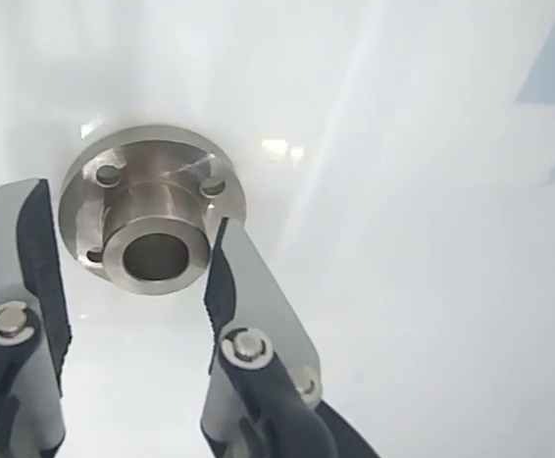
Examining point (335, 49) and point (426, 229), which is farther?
point (426, 229)

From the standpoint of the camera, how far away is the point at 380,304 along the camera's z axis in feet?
0.654

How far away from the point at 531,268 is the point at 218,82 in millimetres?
151

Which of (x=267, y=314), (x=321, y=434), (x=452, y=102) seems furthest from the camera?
(x=452, y=102)

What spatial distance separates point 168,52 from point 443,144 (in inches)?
3.43

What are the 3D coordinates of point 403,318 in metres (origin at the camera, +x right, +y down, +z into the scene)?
(0.049, 0.036, 0.209)

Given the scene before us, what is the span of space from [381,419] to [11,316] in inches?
9.13

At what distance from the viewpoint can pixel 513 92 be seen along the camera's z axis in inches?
5.97

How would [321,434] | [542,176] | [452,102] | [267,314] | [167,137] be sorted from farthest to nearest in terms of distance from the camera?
[542,176] → [452,102] → [167,137] → [267,314] → [321,434]

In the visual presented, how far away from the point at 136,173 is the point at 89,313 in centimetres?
6.6

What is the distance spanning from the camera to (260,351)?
0.301 ft

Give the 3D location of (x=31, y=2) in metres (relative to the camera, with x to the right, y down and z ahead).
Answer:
(-0.054, -0.052, 0.095)

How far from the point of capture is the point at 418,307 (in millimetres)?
207

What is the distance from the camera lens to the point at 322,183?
6.03 inches

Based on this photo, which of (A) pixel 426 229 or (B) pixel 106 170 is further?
(A) pixel 426 229

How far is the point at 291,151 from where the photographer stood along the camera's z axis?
142mm

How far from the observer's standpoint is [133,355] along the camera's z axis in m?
0.181

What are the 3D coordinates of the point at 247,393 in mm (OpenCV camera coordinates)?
(-5, 28, 83)

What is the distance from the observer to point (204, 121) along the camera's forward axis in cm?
12.8

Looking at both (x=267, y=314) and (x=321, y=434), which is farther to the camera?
(x=267, y=314)

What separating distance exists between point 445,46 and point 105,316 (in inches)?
5.24

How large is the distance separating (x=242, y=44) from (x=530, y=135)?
0.311ft

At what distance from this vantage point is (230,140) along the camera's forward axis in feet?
0.442
